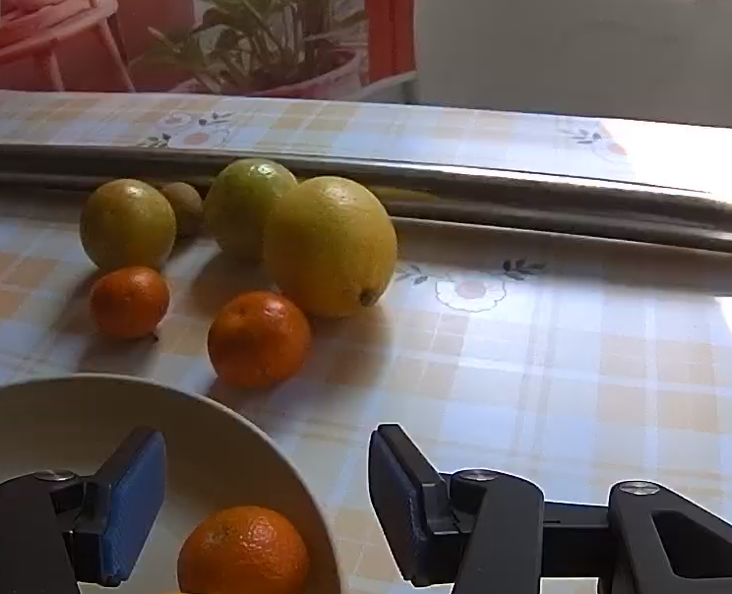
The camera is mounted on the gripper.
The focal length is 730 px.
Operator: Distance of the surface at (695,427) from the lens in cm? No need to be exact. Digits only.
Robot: 25
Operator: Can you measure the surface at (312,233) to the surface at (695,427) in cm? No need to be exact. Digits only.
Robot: 17
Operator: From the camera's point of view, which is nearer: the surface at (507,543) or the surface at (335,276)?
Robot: surface at (507,543)
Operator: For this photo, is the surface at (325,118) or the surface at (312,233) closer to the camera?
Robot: surface at (312,233)
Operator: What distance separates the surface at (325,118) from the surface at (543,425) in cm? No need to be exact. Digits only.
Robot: 28
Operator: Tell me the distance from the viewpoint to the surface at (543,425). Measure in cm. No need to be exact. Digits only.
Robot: 26
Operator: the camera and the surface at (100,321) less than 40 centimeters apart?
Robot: yes
